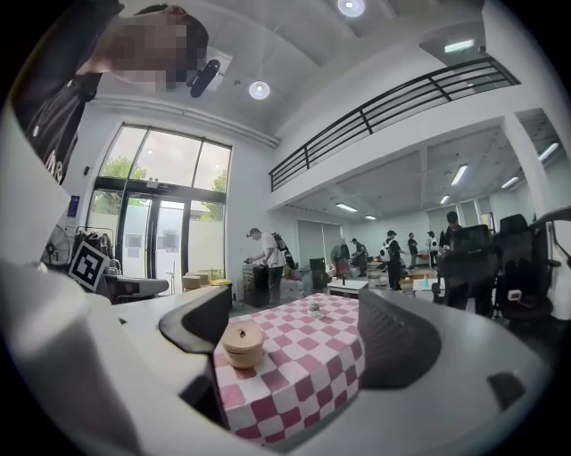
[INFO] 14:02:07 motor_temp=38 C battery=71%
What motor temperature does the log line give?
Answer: The log line gives a motor temperature of 38 C.
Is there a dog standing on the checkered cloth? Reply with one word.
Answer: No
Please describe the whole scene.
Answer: A gripper is held over a table with a pink and white checkered cloth, where a small round tan container sits. Behind it is a bright, high-ceilinged room with tall glass doors, a black-railed balcony and several people working. Someone with a blurred face is close to the camera at the upper left.
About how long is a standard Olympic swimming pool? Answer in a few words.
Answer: 50 metres long
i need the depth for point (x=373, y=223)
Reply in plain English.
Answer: The depth is 582 cm.
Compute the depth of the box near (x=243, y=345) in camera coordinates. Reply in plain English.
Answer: About 33 cm.
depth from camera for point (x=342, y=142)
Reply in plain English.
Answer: It's roughly 228 cm from the lens.
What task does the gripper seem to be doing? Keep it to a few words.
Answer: Reaching toward a small round container
